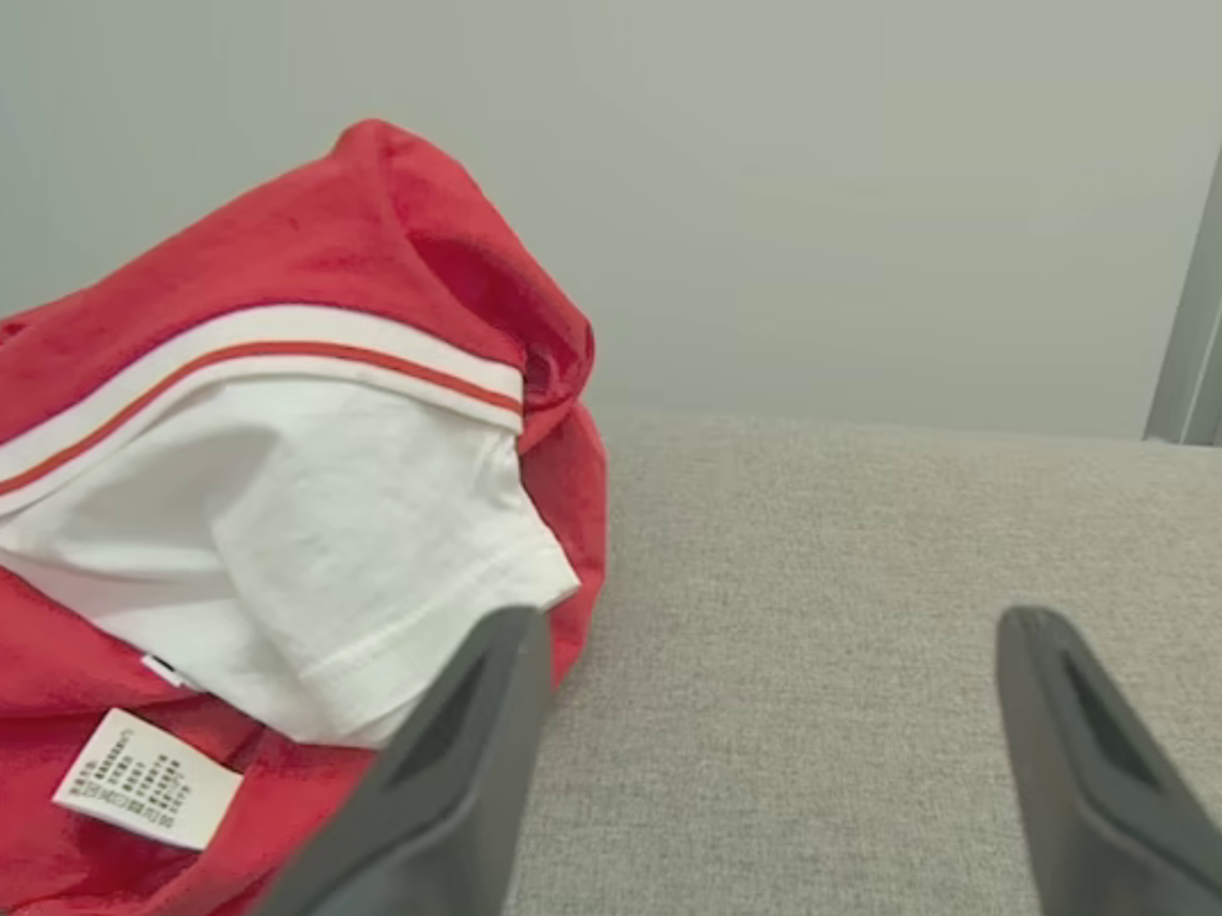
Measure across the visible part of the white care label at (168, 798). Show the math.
Actual span ≈ 3.0 cm
Edges: (83, 753), (217, 824)
Span in the image = √((217 − 83)² + (824 − 753)²) = 152 px
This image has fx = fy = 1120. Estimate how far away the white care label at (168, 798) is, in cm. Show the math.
Depth = focal length × actual span ÷ span in the image = 1120 × 3.0 ÷ 152 = 22.1 cm
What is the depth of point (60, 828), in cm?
22.7
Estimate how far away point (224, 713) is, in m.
0.253
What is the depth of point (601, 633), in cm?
34.0
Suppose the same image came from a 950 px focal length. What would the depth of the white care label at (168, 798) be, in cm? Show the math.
Depth = focal length × actual span ÷ span in the image = 950 × 3.0 ÷ 152 = 18.8 cm
